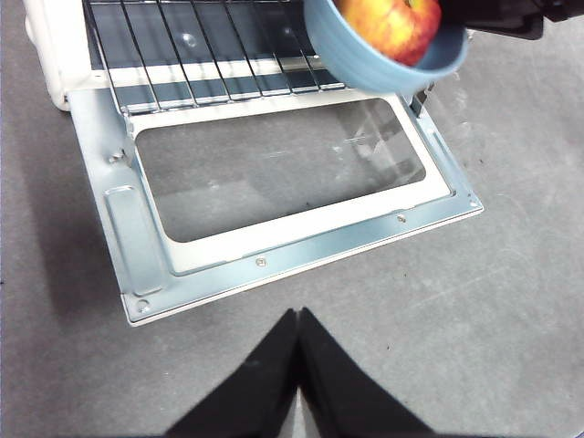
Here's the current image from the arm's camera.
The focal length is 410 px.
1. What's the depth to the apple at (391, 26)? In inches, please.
11 in
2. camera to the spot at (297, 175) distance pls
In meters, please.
0.37 m
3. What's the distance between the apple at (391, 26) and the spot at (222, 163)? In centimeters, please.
17 cm
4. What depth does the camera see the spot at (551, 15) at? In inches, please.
10 in
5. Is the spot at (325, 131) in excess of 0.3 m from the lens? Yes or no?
Yes
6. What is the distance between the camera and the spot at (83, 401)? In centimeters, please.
25 cm
